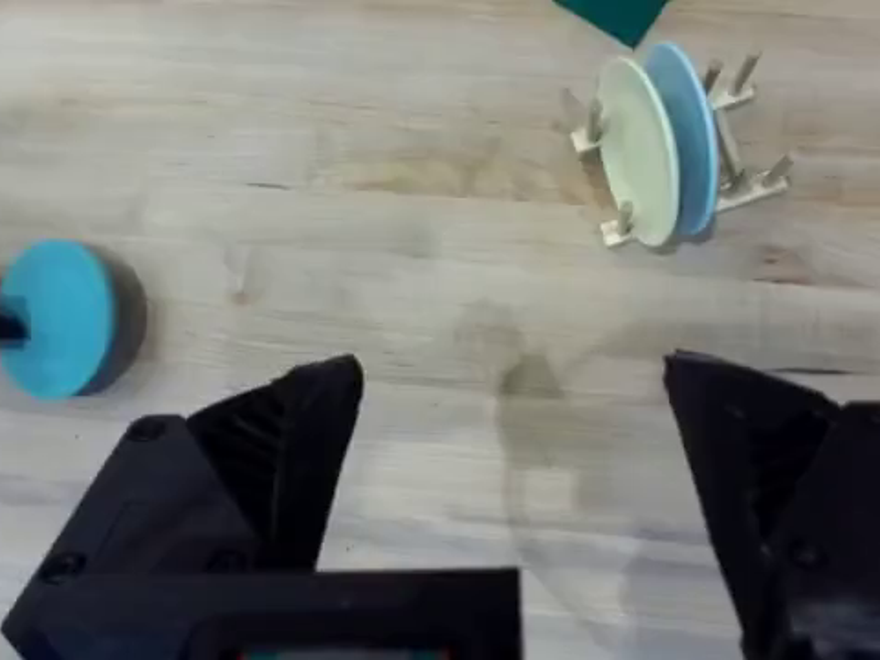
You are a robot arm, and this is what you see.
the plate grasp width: 9 cm.
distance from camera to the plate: 49 cm.
